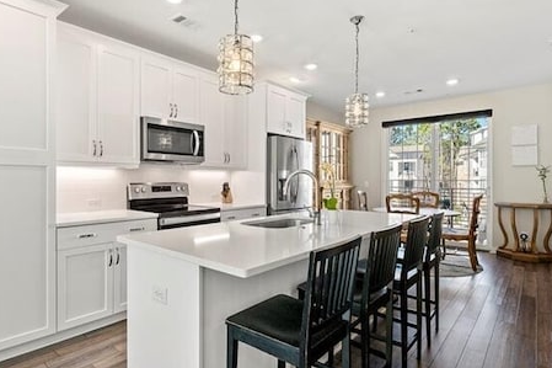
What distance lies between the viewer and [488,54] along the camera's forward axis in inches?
174

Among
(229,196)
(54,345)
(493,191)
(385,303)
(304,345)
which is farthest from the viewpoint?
(493,191)

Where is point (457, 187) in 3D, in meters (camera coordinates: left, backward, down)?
(-3.22, -6.74, 0.06)

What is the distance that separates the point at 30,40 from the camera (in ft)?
7.64

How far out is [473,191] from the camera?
660 cm

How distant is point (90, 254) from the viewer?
271cm

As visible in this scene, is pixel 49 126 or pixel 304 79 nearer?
pixel 49 126

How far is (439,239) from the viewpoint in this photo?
2.98m

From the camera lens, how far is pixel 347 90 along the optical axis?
19.2ft

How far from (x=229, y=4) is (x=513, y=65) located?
156 inches

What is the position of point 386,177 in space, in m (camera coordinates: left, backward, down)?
(-2.15, -7.28, -0.13)

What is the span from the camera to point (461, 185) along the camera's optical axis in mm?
6710

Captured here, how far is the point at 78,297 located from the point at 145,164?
4.82 ft

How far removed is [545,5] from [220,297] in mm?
3602

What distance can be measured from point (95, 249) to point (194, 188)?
70.4 inches

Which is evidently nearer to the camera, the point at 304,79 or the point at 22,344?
the point at 22,344

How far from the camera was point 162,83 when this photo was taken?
3615mm

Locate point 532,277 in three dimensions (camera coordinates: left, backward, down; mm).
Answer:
(-3142, -4757, 1153)

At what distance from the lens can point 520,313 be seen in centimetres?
349

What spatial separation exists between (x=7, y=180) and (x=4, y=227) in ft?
1.03

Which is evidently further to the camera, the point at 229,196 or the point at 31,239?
the point at 229,196

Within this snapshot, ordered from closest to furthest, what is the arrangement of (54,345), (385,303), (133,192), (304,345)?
(304,345)
(385,303)
(54,345)
(133,192)

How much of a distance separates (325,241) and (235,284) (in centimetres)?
53
